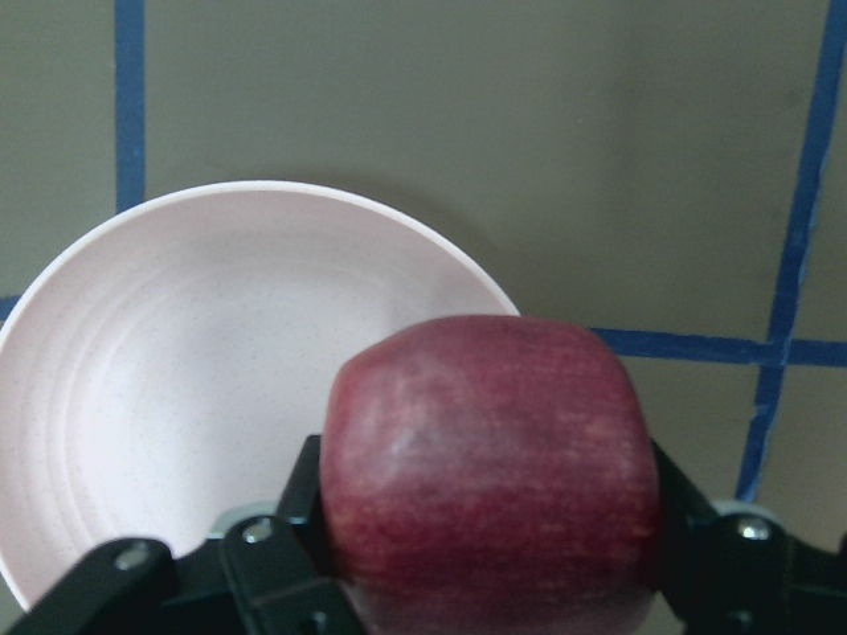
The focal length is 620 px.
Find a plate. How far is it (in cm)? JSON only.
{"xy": [172, 353], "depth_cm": 22.2}
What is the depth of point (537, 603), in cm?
12.1
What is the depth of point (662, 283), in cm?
22.9
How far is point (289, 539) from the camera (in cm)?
10.3
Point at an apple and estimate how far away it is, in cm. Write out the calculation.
Location: (490, 482)
Edge pixels: (320, 474), (655, 474)
Apparent size = 655 - 320 = 335 px
True size: about 7.1 cm
Distance = focal length * true size / apparent size = 620 * 7.1 / 335 = 13.1 cm
